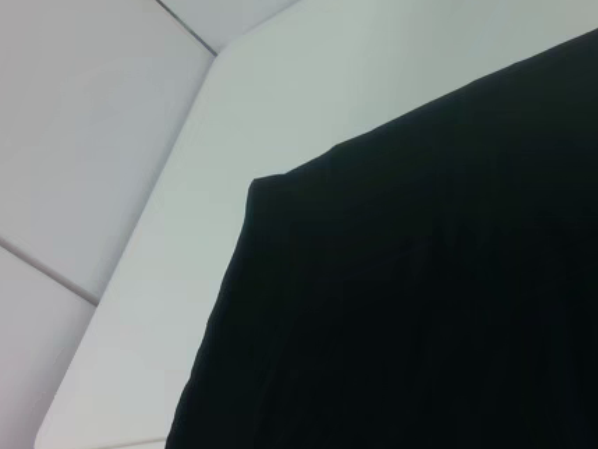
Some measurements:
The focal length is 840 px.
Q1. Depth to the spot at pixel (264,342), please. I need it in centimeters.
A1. The camera is 65.8 centimeters from the spot at pixel (264,342).

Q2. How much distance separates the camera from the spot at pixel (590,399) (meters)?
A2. Roughly 0.418 meters.

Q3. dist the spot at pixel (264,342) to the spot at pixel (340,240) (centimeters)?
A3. Around 9.9 centimeters, point to point.

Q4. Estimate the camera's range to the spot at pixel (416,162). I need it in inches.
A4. It's roughly 25.6 inches from the lens.

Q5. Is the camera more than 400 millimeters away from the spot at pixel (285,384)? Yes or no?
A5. Yes

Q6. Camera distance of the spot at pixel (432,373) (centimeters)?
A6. 50.7 centimeters, roughly.

